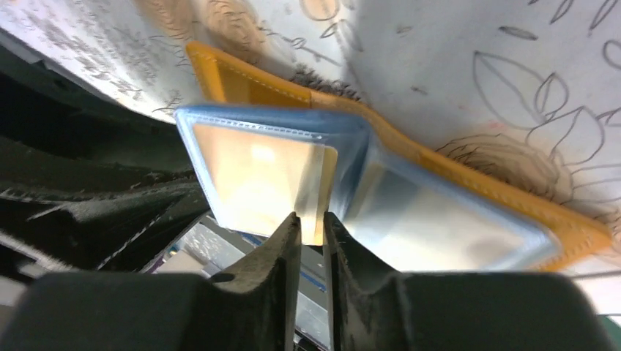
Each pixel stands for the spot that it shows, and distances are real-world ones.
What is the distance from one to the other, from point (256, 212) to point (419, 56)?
0.105 meters

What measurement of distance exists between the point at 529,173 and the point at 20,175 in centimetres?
15.0

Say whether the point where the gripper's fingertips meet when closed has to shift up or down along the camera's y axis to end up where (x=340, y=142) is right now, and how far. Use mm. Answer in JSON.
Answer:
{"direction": "up", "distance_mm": 31}

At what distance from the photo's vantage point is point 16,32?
0.261 m

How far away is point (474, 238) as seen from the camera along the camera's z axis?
0.366 ft

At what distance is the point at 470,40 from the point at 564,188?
52 mm

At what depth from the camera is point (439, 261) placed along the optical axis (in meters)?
0.132

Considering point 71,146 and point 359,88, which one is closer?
point 359,88

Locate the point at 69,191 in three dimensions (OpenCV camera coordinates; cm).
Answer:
(-8.0, 0.4, 10.3)

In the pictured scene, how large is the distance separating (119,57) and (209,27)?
9.7 cm

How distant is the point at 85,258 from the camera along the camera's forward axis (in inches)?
5.17

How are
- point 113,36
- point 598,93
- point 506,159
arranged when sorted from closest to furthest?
point 598,93 → point 506,159 → point 113,36

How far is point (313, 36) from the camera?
0.333 feet

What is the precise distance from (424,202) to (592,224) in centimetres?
4.7

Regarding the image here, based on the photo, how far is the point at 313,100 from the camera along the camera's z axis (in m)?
0.116

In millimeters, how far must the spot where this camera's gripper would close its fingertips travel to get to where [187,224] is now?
66

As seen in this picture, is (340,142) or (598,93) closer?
(598,93)

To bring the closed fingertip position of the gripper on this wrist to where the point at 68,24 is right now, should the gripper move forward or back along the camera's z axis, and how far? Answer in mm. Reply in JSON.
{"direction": "forward", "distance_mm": 46}

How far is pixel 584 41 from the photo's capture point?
6.5cm

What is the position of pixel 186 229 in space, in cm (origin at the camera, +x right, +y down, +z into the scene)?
(-6.7, 2.7, 16.5)

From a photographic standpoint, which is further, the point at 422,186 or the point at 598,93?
the point at 422,186

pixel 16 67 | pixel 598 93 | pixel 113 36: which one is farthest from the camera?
pixel 113 36

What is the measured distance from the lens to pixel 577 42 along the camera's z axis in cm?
6.6

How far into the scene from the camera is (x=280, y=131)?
0.112 meters

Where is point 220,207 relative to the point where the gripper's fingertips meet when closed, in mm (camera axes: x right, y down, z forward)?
(-45, -4, 7)

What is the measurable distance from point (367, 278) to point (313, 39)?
7.5 cm

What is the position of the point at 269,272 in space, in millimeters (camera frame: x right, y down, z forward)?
(-11, 24, 80)
